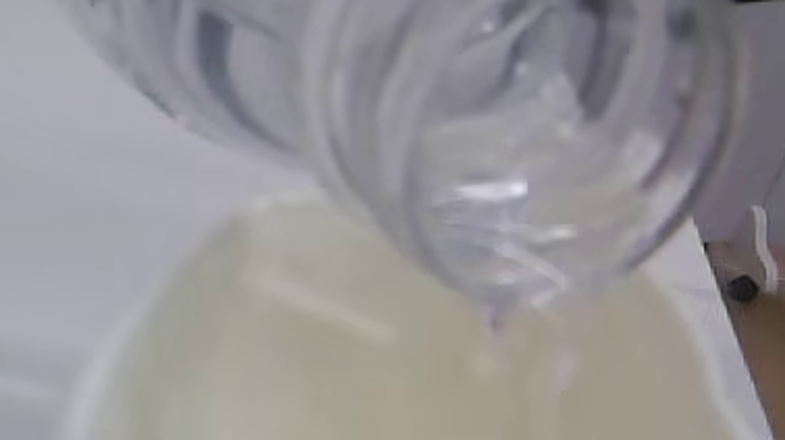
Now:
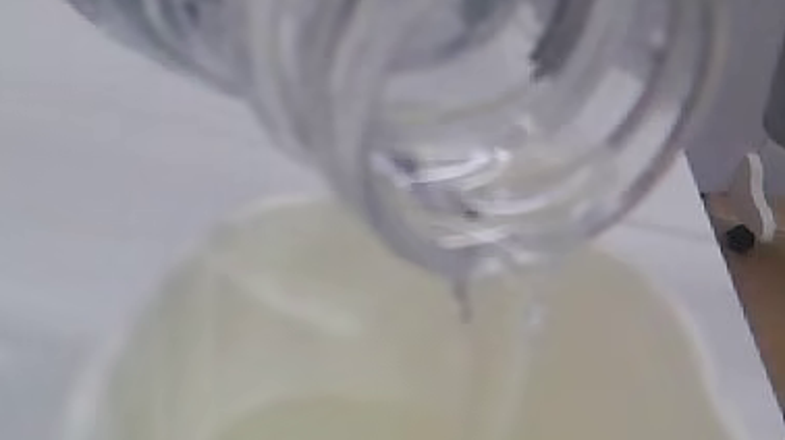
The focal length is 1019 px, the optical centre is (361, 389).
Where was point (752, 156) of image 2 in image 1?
[757, 209]
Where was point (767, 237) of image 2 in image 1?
[770, 288]
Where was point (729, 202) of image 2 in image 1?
[733, 252]
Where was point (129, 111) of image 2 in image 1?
[146, 147]
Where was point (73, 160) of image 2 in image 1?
[90, 194]
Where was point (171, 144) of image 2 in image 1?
[186, 180]
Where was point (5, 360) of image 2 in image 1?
[17, 387]
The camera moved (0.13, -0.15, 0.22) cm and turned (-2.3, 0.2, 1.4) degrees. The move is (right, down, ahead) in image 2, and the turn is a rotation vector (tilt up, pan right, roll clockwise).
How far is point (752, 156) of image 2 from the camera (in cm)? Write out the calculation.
Match in image 1: (757, 209)
Lens distortion: small
With the camera's turn undone = (757, 209) rotated by (2.3, -0.2, -1.4) degrees = (751, 157)
Shift in x = 751 - 752 = -1 px, too small to triangulate
Depth by eye: about 192.6 cm
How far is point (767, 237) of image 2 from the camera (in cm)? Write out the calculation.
Match in image 1: (770, 288)
Lens distortion: small
With the camera's turn undone = (770, 288) rotated by (2.3, -0.2, -1.4) degrees = (765, 237)
Shift in x = 765 - 767 = -2 px, too small to triangulate
Depth by eye: about 197.7 cm
